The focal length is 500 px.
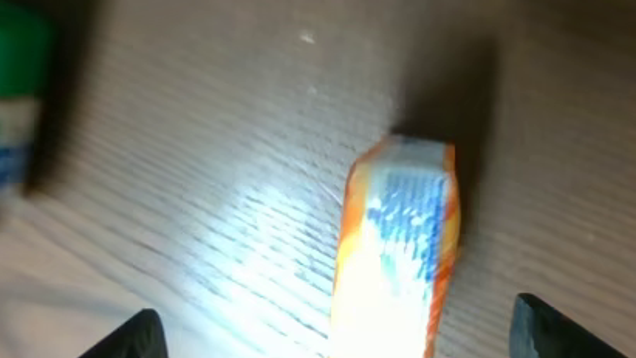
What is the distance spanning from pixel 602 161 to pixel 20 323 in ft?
0.822

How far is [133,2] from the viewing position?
18.7 cm

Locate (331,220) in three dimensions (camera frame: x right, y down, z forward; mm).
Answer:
(5, 15, 186)

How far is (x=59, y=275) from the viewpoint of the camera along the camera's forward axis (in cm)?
22.2

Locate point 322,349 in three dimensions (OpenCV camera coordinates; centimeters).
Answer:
(0.2, 6.7, 19.9)

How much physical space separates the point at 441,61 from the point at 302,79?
1.91 inches

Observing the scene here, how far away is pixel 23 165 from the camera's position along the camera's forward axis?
0.191 metres

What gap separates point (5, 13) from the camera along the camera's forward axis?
17.9 centimetres

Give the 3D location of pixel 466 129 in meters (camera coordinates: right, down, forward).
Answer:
(0.050, -0.017, 0.167)

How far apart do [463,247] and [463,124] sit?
0.141 feet

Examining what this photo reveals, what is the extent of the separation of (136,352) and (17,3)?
0.579 feet

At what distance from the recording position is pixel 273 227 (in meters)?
0.193

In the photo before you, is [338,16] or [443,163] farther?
[338,16]

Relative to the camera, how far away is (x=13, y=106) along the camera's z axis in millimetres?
171

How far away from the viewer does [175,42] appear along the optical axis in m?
0.186

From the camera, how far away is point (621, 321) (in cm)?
16.9

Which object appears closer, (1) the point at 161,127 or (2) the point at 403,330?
(2) the point at 403,330

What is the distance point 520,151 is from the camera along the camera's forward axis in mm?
165

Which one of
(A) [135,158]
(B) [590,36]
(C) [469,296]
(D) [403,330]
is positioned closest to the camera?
(D) [403,330]

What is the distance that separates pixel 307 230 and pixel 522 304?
10.7 cm

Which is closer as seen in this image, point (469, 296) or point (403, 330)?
point (403, 330)

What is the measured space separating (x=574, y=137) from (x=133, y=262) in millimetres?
175

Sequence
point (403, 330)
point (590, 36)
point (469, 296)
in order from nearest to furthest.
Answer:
point (403, 330) → point (590, 36) → point (469, 296)
